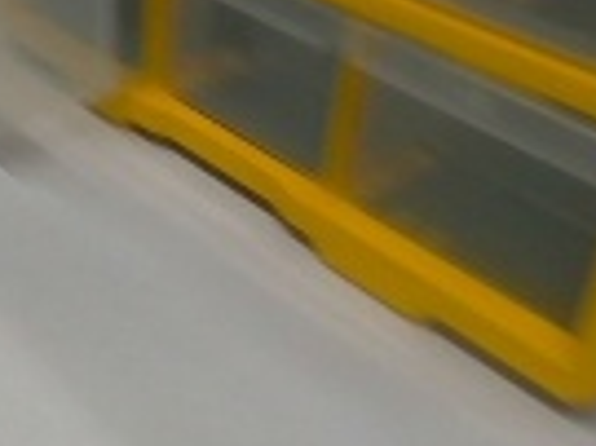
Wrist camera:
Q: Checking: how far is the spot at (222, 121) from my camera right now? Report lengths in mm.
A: Somewhere near 449 mm.
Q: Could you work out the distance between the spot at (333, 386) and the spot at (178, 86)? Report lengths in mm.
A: Roughly 182 mm.
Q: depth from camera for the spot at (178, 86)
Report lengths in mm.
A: About 463 mm.
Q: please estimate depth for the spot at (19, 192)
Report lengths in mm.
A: Approximately 429 mm.
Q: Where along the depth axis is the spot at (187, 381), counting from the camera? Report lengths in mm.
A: Depth: 344 mm.
